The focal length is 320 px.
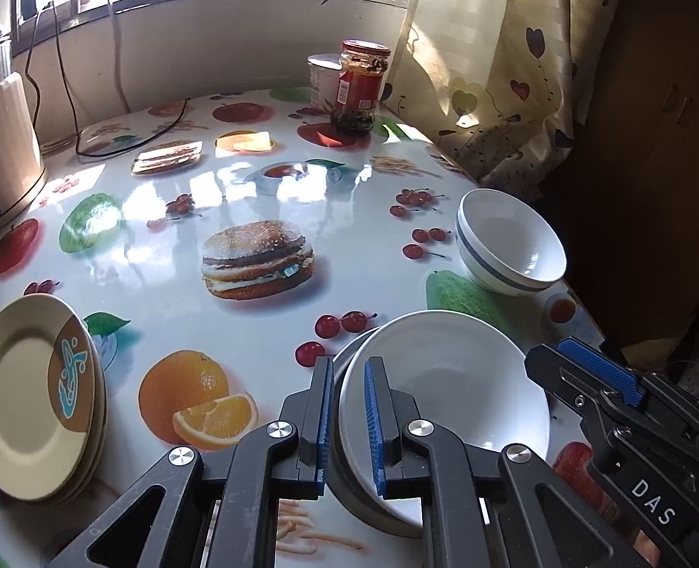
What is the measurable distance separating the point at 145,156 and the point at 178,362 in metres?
0.295

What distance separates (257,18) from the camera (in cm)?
41.2

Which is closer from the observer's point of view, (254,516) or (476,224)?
(254,516)

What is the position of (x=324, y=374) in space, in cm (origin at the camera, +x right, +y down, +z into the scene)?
(-0.9, 3.2, 11.0)

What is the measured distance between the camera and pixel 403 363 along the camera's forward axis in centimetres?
15.7

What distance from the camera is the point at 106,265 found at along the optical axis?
0.723 ft

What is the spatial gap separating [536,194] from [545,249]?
0.729 m

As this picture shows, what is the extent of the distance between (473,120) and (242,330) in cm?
54.8

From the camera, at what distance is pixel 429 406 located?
0.157 meters

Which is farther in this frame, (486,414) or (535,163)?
(535,163)

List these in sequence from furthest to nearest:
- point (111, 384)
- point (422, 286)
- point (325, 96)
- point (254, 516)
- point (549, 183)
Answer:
1. point (549, 183)
2. point (325, 96)
3. point (422, 286)
4. point (111, 384)
5. point (254, 516)

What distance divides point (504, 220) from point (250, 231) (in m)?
0.240

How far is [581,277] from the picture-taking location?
0.807 metres

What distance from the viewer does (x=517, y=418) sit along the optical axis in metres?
0.143

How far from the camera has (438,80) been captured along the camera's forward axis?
0.493 metres

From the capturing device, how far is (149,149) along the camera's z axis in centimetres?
33.7

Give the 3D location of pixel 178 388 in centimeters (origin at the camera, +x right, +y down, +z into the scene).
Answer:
(-11.2, 6.8, 17.8)

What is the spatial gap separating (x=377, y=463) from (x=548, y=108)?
0.708 metres

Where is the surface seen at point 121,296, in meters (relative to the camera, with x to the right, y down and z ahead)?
(-0.182, 0.010, 0.208)

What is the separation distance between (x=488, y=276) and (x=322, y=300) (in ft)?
0.431

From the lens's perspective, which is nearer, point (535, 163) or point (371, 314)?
point (371, 314)

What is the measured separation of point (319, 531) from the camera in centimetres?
14.2

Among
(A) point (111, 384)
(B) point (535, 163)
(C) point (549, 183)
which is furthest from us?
(C) point (549, 183)
